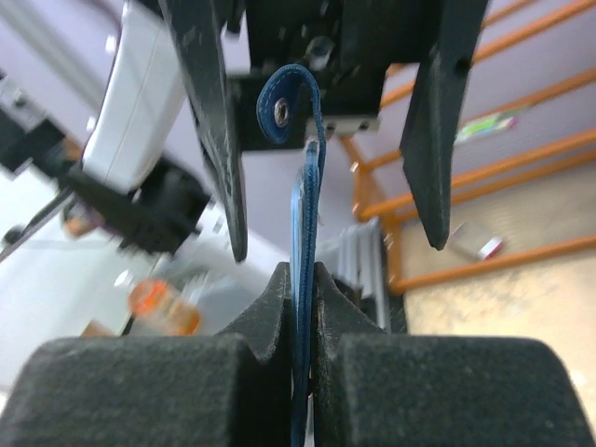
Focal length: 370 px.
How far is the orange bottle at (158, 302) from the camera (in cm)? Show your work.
True size ≈ 8.9 cm
Edges: (144, 319), (171, 287)
Size in the image = √((171 − 144)² + (319 − 287)²) = 42 px
Distance = focal length × true size / size in the image = 370 × 8.9 / 42 = 78.4 cm
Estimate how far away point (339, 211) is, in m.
0.774
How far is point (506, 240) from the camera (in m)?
0.565
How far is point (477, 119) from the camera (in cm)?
55.2
